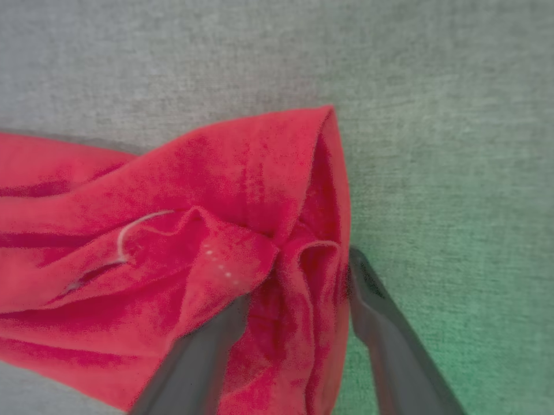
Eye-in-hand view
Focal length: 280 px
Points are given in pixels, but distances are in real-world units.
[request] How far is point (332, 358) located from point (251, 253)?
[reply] 1.9 inches.
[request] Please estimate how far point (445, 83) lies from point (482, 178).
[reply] 1.1 inches.
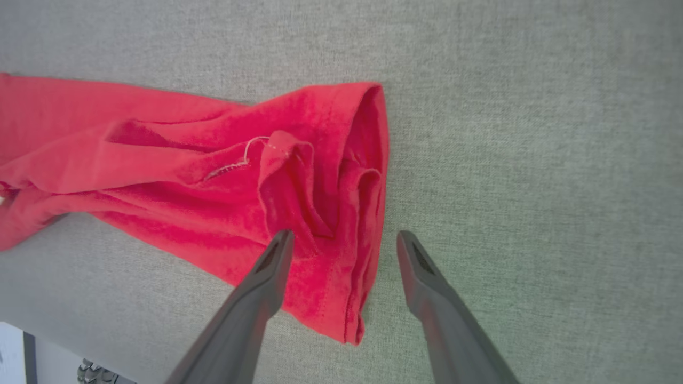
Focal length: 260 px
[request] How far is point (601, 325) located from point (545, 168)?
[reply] 2.9 inches.
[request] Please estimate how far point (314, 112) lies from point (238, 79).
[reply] 2.5 inches.
